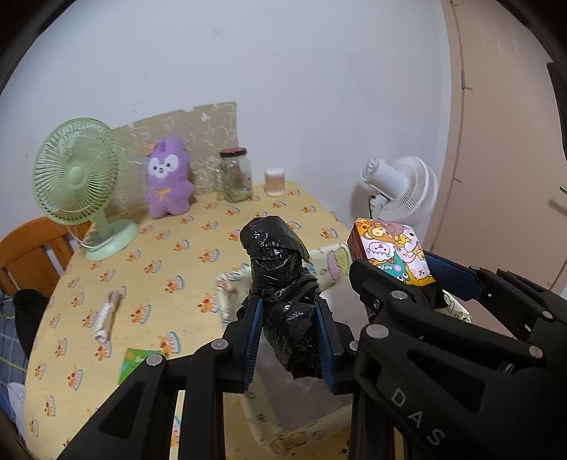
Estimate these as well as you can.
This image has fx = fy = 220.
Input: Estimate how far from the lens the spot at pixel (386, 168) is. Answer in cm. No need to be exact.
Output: Its depth is about 62 centimeters.
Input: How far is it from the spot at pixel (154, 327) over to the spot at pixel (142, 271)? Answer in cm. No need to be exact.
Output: Roughly 14 centimeters in a straight line.
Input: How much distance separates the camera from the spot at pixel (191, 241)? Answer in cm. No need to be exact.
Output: The camera is 42 centimeters from the spot at pixel (191, 241).
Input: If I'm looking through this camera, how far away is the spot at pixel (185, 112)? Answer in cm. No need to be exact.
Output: The depth is 49 centimeters.
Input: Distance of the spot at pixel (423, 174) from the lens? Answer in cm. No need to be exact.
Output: 59 centimeters from the camera.
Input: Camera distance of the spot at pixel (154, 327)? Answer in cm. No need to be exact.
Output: 25 centimeters.
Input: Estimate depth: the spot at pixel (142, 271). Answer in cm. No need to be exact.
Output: 35 centimeters.
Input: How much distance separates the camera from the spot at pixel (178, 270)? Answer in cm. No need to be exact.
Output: Estimated at 35 centimeters.
